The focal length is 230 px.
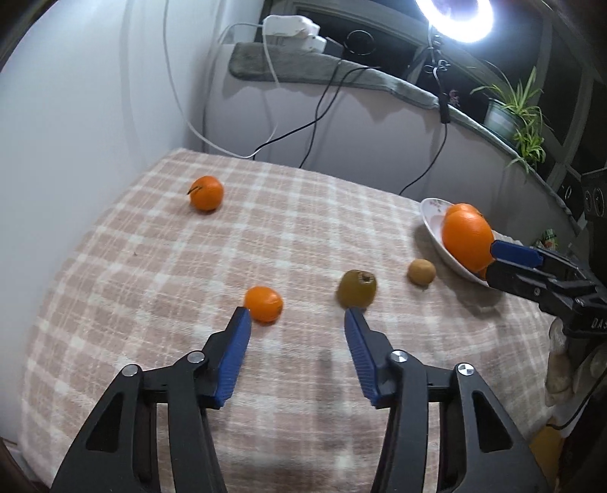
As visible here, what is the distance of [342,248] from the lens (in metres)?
0.237

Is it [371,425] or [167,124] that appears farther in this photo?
[167,124]

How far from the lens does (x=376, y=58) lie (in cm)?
39.4

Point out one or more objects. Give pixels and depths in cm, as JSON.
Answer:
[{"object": "mandarin", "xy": [263, 298], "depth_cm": 15.4}]

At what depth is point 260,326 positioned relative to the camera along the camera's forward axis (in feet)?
0.517

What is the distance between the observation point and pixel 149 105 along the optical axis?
0.222m

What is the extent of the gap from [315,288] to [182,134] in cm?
37.3

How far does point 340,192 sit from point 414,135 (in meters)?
0.284

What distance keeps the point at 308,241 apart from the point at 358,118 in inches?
13.40

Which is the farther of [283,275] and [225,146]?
[225,146]

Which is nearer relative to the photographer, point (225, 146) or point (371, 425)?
point (371, 425)

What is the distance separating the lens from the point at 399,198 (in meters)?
0.357

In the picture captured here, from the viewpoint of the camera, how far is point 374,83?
0.347m

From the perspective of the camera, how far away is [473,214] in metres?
0.215

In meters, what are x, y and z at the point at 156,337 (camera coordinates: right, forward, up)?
(-0.098, 0.131, -0.058)

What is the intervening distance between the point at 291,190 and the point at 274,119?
244mm

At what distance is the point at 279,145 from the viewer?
47.2 centimetres

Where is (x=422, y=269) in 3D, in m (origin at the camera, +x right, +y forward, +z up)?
(0.124, 0.212, -0.017)
